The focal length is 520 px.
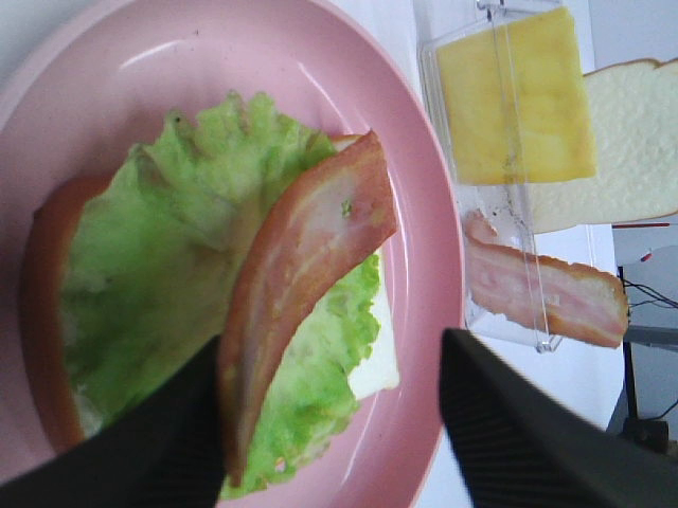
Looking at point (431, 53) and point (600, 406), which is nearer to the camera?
point (431, 53)

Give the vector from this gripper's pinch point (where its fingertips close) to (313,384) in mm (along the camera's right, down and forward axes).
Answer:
(-8, 20, 54)

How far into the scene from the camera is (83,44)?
0.123 metres

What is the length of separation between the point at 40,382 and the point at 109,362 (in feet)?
0.053

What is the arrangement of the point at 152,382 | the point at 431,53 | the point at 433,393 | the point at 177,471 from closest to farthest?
the point at 177,471
the point at 152,382
the point at 433,393
the point at 431,53

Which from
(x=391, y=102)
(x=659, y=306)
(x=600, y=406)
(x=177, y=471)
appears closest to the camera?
(x=177, y=471)

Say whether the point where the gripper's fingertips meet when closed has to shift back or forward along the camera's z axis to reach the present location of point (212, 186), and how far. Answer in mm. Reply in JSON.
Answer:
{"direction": "forward", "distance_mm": 22}

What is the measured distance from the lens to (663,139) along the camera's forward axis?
0.328 m

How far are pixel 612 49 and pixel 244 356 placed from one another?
0.634 metres

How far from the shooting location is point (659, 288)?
2.784 metres

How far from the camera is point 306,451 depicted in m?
0.168

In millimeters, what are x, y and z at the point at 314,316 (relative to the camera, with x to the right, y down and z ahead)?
(-8, 29, 176)

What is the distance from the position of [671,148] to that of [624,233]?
4.753ft

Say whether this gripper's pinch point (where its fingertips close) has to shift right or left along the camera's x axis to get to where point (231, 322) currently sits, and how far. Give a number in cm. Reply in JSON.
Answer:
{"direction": "left", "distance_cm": 2.3}

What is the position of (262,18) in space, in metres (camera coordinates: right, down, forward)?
(-0.025, -0.070, 0.172)

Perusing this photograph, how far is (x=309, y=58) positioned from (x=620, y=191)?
249 mm

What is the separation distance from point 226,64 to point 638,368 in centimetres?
375.1

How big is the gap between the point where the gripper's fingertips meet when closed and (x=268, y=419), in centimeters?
5.1

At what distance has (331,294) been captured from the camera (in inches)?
7.19

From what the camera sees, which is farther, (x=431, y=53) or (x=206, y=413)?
(x=431, y=53)

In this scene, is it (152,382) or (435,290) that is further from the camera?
(435,290)

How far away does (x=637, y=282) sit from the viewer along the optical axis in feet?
9.310

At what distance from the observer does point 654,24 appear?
22.50 inches

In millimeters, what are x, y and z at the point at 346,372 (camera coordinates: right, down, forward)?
(4, 51, 189)

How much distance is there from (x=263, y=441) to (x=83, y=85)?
0.364 ft

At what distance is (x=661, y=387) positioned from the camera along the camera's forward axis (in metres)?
3.209

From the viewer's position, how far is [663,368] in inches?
125.77
